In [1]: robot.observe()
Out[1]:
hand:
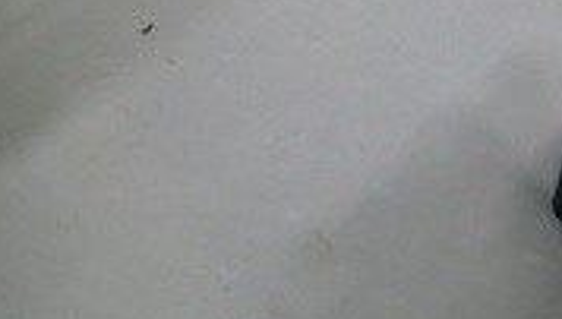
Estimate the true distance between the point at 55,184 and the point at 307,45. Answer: approx. 4.4 cm
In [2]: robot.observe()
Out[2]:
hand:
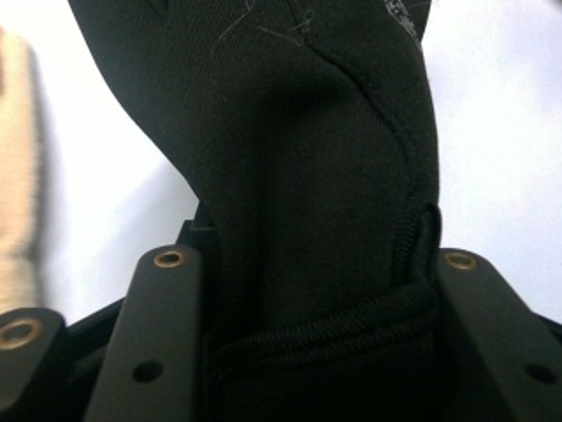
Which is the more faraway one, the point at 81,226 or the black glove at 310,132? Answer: the point at 81,226
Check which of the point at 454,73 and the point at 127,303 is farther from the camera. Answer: the point at 454,73
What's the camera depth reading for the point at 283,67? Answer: approx. 7.6 cm
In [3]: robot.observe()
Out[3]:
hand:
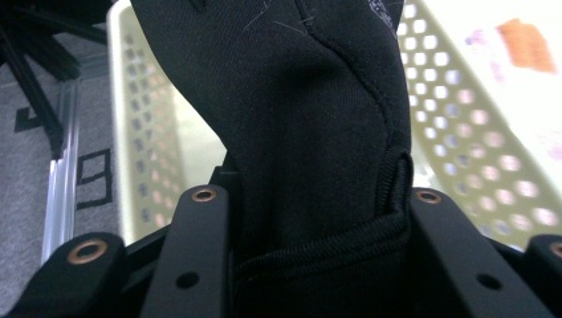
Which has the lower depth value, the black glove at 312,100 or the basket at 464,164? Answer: the black glove
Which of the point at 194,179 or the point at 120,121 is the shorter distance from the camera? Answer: the point at 120,121
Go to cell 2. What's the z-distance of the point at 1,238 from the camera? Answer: approx. 15.8 cm
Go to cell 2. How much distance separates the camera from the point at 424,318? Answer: approx. 6.9 cm
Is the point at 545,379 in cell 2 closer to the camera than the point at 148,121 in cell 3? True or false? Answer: true
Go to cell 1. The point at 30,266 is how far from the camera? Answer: approx. 9.1 cm
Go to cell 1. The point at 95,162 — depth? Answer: approx. 9.7 cm
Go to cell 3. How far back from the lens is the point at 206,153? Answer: approx. 23.5 cm
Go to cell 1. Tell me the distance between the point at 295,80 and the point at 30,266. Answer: approx. 4.7 cm
